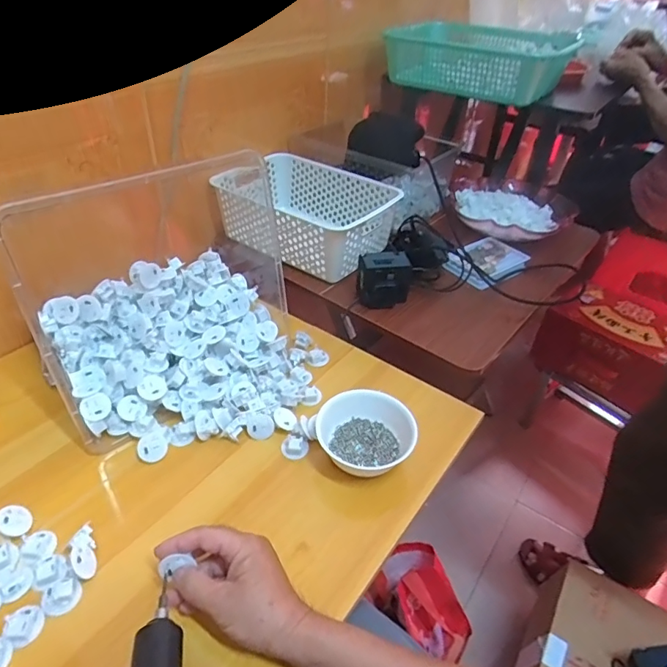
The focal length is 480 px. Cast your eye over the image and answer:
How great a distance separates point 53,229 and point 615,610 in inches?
38.44

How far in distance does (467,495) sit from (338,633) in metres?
0.829

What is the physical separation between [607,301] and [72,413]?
1.108 meters

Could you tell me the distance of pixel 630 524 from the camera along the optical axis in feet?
2.345

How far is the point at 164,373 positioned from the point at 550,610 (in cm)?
66.9

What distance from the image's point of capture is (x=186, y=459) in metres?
0.586

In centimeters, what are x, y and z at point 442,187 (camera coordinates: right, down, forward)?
(22.8, -30.6, 101.0)

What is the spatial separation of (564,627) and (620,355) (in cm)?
55.6

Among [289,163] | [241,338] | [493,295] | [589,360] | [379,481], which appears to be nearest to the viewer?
[379,481]

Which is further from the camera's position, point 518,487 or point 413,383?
point 518,487

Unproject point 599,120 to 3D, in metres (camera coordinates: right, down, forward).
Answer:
(0.859, -0.687, 1.555)

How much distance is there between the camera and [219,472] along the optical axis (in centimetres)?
55.1

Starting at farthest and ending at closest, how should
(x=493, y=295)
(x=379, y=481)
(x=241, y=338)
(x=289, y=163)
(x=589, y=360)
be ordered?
(x=589, y=360) > (x=289, y=163) > (x=493, y=295) > (x=241, y=338) > (x=379, y=481)

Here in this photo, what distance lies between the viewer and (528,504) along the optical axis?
1.091m

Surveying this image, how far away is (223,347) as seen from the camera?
65.5 centimetres

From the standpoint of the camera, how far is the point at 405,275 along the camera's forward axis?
752mm

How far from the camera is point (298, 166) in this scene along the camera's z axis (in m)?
0.967

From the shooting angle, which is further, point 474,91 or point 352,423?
point 474,91

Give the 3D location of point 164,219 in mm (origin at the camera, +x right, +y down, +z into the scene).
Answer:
(-287, -194, 820)

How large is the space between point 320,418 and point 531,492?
76.3 cm

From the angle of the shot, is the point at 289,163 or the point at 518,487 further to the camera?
the point at 518,487

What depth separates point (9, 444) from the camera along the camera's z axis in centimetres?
57.9

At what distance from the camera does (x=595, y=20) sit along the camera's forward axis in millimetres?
1983
